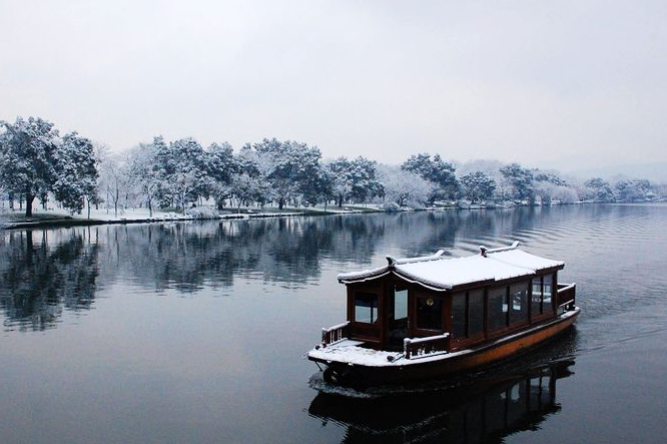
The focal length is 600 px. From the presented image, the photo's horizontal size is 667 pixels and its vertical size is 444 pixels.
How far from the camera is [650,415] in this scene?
16126mm

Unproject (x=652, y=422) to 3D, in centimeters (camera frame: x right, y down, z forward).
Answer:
(823, 518, 1567)

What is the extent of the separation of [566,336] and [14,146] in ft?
231

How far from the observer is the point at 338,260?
46.3 metres

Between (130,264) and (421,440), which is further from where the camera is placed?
(130,264)

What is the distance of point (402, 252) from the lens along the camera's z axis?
52.6 metres

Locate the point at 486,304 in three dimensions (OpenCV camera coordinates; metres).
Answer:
(4.91, 2.65, 19.40)

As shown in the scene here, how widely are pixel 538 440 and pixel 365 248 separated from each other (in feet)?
134

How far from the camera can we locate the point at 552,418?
1607 centimetres

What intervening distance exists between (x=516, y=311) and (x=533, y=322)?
143 centimetres

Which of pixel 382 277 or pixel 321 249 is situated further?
pixel 321 249

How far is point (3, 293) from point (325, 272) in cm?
1916

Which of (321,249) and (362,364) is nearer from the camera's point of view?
(362,364)

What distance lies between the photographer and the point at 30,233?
64.0 metres

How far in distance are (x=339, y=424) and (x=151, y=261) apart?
32.5m

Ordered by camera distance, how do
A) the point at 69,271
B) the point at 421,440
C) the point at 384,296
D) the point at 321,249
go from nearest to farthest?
1. the point at 421,440
2. the point at 384,296
3. the point at 69,271
4. the point at 321,249

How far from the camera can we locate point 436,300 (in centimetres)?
1820

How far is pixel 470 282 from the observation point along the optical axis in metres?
18.4

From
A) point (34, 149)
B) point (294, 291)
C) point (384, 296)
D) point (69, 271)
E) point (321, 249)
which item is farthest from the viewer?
point (34, 149)

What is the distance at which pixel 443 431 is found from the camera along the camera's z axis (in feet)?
49.1

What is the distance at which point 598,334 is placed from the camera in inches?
976

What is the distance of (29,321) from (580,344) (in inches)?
894

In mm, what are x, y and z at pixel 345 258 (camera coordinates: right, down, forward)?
(909, 2882, 47645)
